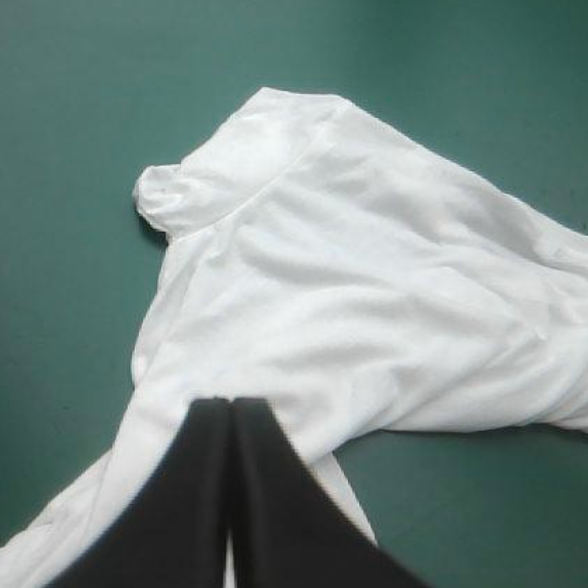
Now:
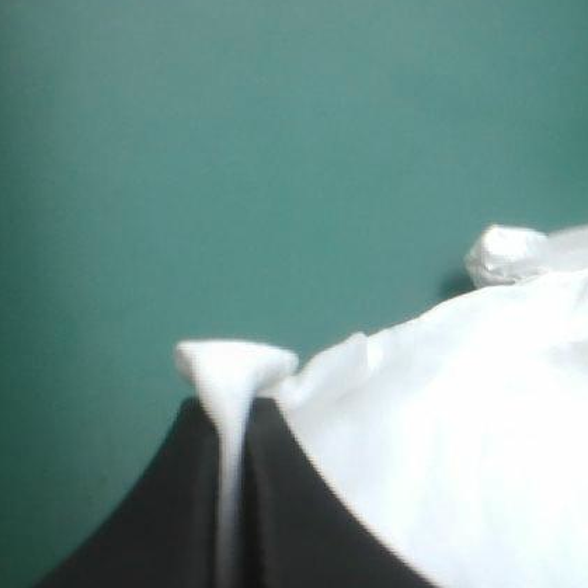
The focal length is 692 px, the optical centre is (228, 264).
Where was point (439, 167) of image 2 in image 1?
[154, 98]
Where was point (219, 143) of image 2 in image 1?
out of view
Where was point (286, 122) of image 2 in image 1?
[7, 105]
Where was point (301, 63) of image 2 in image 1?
[7, 51]
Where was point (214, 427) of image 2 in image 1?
on the gripper
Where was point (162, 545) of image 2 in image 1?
on the gripper
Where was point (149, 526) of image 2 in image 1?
on the gripper
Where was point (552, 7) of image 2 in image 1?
out of view
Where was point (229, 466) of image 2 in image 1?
moved
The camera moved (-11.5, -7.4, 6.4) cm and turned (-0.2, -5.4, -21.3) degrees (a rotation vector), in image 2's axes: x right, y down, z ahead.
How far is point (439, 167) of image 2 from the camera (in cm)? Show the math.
In image 1: (154, 98)
Lens distortion: small
Without the rotation = (154, 98) rotated by (0.2, 5.4, 21.3) degrees = (284, 92)
Disparity in x = 284 − 439 = -155 px
Pixels from centre = 284 − 228 = 56 px
Depth = (focal length × move right − pixels from centre × move ahead) / disparity = (692 × (-11.5) − 56 × 6.4) / (-155) = (-7958 − 358.4) / (-155) = -8316.4 / (-155) = 53.7 cm
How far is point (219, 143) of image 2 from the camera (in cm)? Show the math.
In image 1: out of view, so can't triangulate
Estimated depth ≈ 51.7 cm
